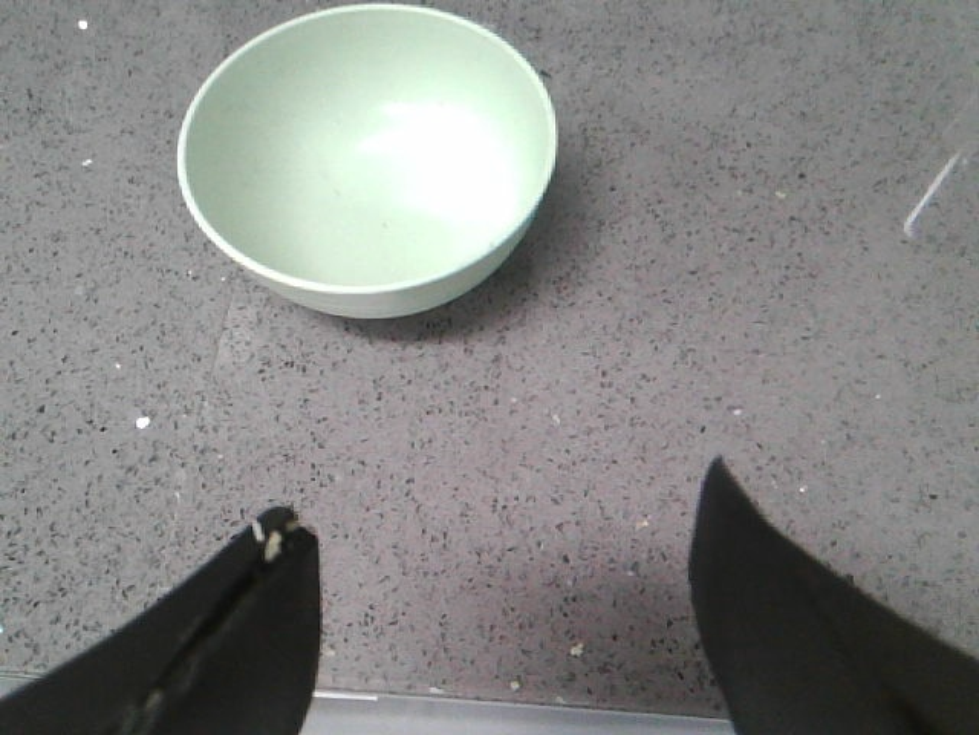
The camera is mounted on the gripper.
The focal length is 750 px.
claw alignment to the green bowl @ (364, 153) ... Left: 54 millimetres / up: 36 millimetres
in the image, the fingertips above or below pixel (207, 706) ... Above
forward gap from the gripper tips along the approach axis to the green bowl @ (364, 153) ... 239 millimetres
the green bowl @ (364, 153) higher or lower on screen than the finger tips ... Higher
